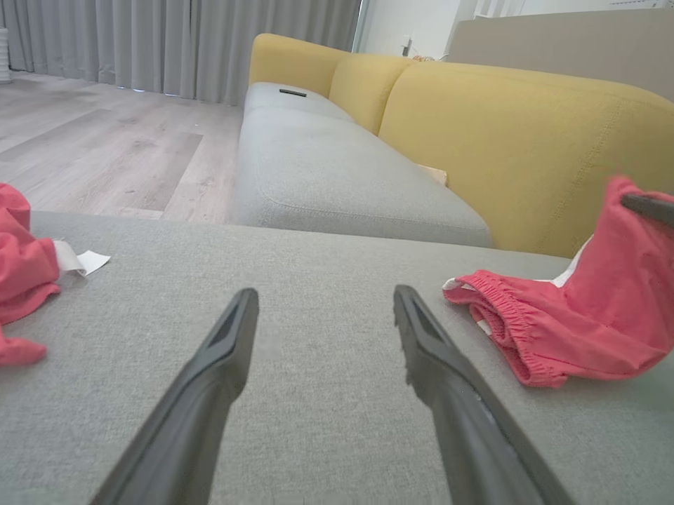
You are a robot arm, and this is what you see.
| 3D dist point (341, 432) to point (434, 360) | 16.2 cm |
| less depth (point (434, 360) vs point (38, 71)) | Point (434, 360) |
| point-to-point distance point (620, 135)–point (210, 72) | 355.6 cm |
